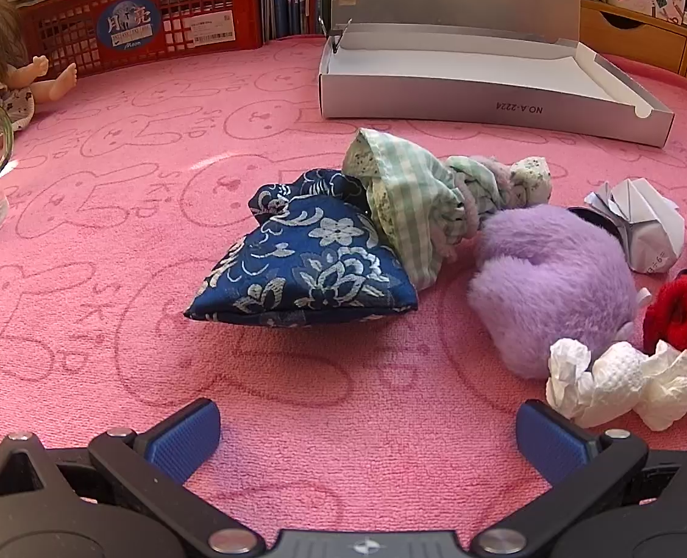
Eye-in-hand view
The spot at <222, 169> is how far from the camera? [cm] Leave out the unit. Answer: 27.8
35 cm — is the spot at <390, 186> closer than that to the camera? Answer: Yes
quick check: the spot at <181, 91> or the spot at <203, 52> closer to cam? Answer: spot at <181, 91>
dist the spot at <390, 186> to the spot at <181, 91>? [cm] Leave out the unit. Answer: 34.1
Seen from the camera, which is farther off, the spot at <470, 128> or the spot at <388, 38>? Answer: spot at <388, 38>
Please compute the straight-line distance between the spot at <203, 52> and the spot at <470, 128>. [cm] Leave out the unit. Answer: 40.4
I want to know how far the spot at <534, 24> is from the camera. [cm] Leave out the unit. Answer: 47.2
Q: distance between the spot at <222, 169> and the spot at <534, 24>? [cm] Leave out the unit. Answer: 44.6
